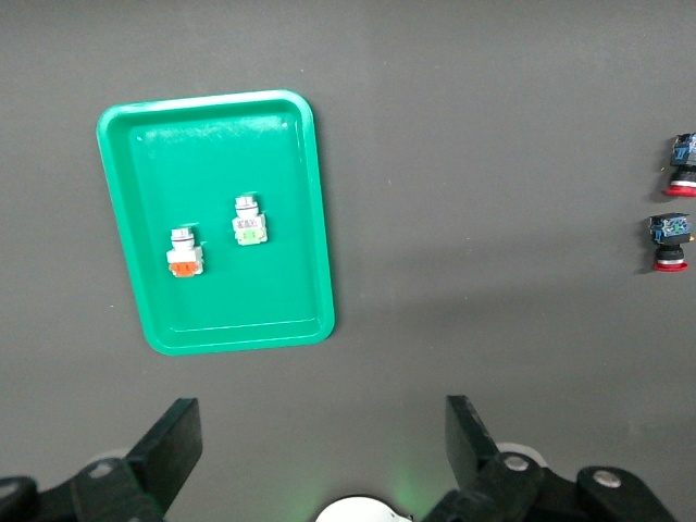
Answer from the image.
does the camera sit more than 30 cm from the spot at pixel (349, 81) Yes
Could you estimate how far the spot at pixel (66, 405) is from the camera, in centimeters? I'd say 63.5 cm.
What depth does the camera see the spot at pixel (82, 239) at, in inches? 22.3 in or so.
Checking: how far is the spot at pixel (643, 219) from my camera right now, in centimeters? Roughly 57.2 cm.
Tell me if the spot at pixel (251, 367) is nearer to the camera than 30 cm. No
